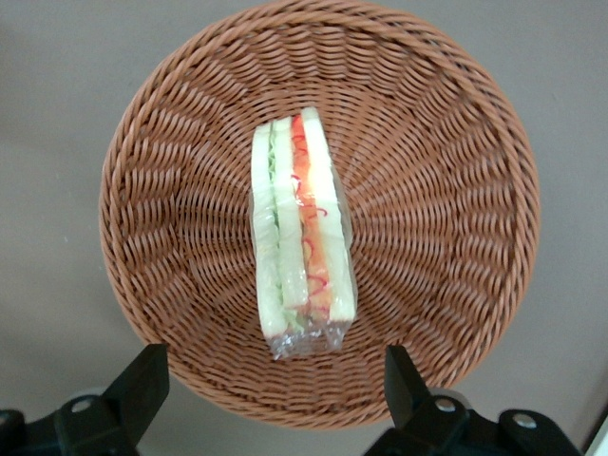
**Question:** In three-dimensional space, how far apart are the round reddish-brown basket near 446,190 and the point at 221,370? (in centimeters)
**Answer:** 22.1 centimeters.

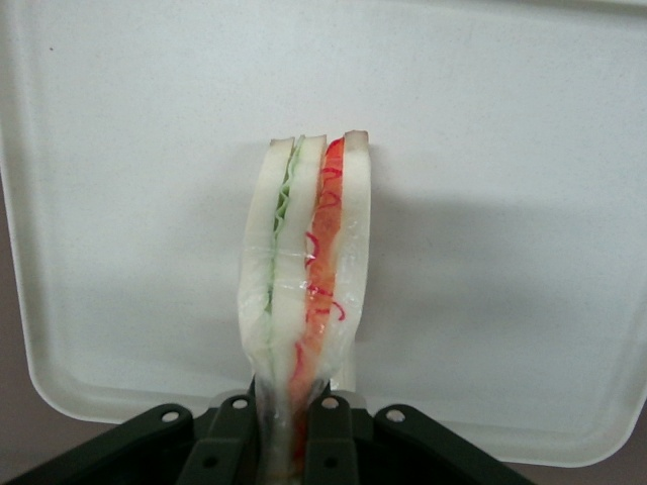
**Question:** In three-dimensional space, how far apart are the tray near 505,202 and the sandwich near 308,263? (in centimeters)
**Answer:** 12.8 centimeters.

